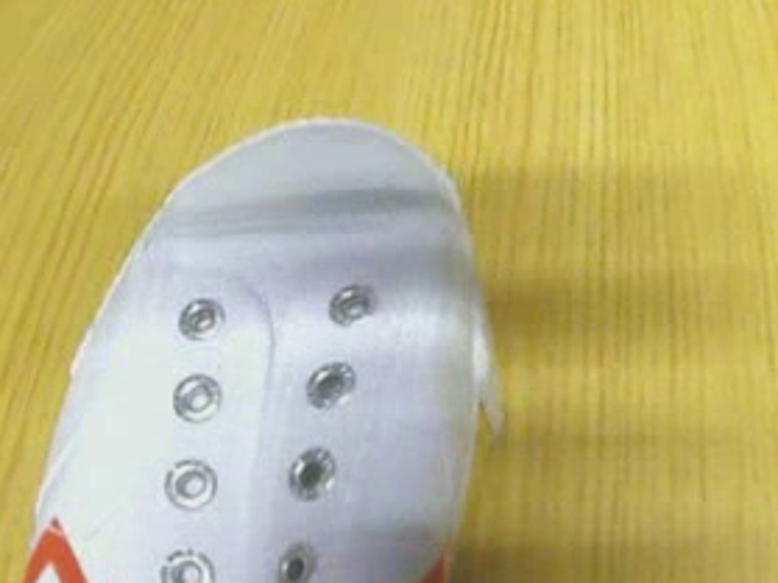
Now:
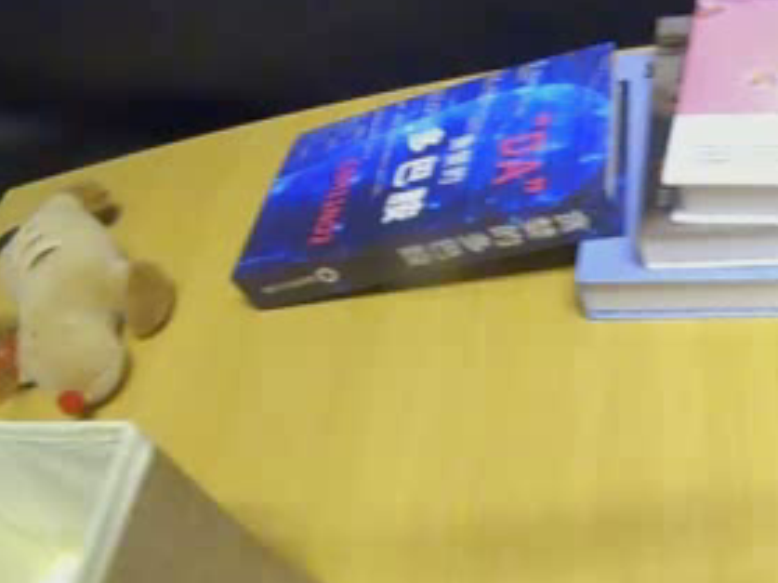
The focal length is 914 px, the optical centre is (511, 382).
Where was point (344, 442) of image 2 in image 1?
out of view
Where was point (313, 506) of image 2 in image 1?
out of view
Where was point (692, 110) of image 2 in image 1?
out of view
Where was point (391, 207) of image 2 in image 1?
out of view
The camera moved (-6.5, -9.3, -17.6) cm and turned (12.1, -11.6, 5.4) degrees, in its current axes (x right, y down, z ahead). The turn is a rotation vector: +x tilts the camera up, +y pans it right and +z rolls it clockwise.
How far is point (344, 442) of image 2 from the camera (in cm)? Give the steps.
Match in image 1: out of view, so can't triangulate
Estimated depth ≈ 52.3 cm
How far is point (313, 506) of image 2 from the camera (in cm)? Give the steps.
Match in image 1: out of view, so can't triangulate
Estimated depth ≈ 49.7 cm
